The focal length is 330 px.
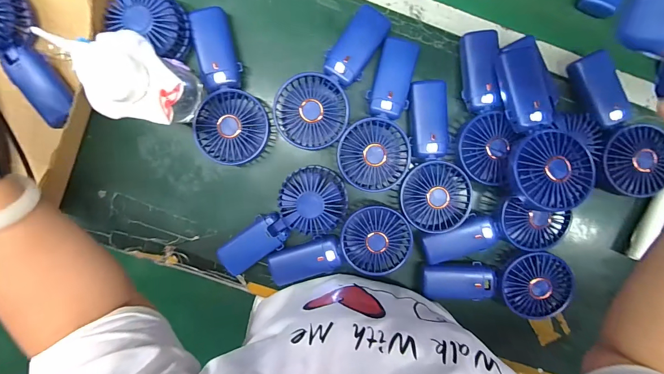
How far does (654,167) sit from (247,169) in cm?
49.5

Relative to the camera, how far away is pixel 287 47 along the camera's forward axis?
422mm

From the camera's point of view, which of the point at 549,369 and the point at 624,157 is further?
the point at 549,369

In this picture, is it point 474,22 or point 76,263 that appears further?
point 474,22

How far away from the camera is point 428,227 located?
40.4 centimetres

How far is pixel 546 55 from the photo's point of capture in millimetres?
430

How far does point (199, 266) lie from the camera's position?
45.0 cm

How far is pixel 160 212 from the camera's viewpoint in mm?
436

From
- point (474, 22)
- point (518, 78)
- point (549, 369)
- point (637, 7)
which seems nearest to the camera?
point (637, 7)

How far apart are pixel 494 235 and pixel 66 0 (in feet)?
1.995

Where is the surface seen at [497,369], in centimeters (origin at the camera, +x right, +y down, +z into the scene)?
(13.6, 15.0, 27.1)

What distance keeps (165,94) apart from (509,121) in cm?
35.8

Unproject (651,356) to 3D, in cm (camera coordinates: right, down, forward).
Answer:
(30.8, 16.4, 31.8)

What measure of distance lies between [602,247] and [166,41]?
2.077 ft

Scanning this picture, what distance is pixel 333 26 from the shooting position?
410mm

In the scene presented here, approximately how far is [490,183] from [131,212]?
45.6 centimetres

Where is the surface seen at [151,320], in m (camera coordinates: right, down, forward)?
(-0.177, 0.131, 0.325)

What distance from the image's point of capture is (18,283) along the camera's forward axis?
0.897 ft

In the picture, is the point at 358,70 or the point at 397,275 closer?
the point at 358,70

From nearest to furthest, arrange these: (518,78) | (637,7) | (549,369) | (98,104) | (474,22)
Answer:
1. (637,7)
2. (98,104)
3. (518,78)
4. (474,22)
5. (549,369)

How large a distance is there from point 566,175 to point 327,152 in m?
0.269

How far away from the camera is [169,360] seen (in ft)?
0.908

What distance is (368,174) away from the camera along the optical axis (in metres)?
0.418
